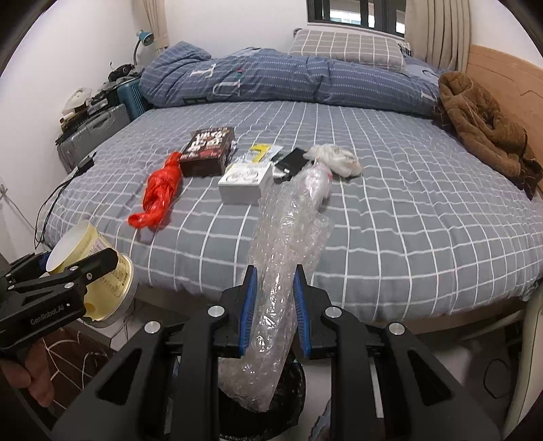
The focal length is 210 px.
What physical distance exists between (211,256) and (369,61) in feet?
3.466

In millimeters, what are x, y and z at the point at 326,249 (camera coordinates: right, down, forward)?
(64, 36, 261)

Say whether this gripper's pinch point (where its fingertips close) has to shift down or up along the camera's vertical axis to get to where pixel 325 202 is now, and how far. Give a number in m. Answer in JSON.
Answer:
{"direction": "up", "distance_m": 0.067}

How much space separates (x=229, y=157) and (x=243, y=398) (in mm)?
430

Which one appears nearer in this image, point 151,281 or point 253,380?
point 253,380

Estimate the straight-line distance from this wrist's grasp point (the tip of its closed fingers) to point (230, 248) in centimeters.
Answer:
15.0

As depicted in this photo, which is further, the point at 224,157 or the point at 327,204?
the point at 224,157

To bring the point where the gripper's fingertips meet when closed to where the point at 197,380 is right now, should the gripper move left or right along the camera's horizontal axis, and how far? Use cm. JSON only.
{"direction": "left", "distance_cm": 2.3}

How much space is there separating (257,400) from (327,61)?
1027 mm

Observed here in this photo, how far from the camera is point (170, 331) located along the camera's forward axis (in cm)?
6.6

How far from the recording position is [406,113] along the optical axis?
776 mm

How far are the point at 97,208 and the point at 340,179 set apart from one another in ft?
1.729

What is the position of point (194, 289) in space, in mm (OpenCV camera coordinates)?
(-115, 96, 266)

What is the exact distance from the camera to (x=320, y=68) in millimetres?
697

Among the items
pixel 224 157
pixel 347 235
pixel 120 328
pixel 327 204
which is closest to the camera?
pixel 347 235

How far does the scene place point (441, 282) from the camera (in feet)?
0.722

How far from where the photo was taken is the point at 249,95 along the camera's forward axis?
828mm

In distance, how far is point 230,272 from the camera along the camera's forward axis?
0.257 metres

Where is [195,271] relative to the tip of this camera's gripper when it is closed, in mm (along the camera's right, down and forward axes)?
(-110, 32, 134)

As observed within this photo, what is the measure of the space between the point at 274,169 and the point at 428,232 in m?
0.284

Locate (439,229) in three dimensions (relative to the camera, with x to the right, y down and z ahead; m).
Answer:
(0.271, 0.014, 0.269)

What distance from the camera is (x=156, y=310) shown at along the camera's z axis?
27.54 inches

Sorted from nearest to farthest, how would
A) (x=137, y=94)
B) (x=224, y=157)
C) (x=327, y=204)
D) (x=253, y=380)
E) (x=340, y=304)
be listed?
(x=253, y=380) → (x=340, y=304) → (x=327, y=204) → (x=224, y=157) → (x=137, y=94)

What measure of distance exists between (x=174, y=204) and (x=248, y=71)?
759 millimetres

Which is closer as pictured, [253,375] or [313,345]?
[313,345]

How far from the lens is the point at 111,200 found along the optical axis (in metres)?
0.362

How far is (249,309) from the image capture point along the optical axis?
0.272 ft
